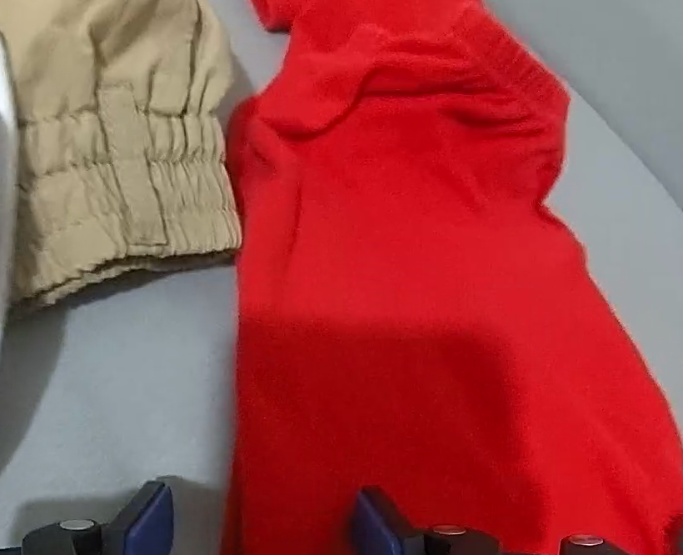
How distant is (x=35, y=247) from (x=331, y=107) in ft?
0.40

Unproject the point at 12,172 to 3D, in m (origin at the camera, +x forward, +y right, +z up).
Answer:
(0.121, -0.070, 0.025)

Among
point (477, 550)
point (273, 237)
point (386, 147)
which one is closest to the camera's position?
point (477, 550)

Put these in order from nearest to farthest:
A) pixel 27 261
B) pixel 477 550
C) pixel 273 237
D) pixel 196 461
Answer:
pixel 477 550 < pixel 27 261 < pixel 196 461 < pixel 273 237

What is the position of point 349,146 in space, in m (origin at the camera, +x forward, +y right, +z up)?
(0.220, 0.003, 0.047)

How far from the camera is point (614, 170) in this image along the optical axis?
402 mm

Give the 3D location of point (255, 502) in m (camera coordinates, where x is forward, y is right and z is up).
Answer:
(0.148, -0.021, -0.056)

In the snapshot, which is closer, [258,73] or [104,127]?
[104,127]

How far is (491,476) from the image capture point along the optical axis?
0.18m

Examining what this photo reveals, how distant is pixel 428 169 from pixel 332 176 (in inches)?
1.79

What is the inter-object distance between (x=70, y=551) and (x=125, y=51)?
12.7cm

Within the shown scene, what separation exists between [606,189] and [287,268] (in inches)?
11.04

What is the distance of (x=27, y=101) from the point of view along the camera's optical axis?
0.13 meters

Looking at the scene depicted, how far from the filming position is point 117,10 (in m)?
0.15

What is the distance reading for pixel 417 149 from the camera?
0.23m

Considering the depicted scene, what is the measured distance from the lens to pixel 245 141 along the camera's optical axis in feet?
0.63

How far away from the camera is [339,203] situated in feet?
0.67

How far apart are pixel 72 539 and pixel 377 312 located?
11.6 cm

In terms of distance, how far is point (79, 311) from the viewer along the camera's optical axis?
14.5 centimetres

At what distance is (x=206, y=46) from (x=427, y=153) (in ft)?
0.32

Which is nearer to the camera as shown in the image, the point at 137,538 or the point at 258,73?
the point at 137,538

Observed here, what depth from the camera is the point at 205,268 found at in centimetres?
17.7

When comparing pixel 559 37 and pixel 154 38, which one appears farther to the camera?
pixel 559 37
